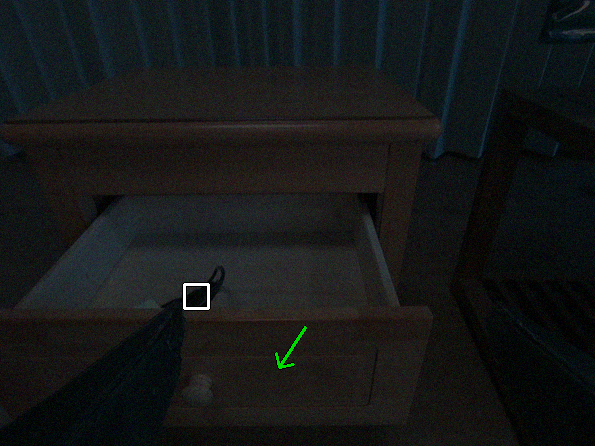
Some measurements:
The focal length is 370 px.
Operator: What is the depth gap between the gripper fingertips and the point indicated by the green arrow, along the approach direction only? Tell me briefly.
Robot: 12.8 centimetres or so.
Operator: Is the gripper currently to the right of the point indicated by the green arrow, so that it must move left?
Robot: yes
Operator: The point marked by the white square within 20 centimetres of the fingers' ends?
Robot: no
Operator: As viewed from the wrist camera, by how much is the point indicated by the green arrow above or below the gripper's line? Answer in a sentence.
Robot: Moving 18.0 centimetres down aligns it.
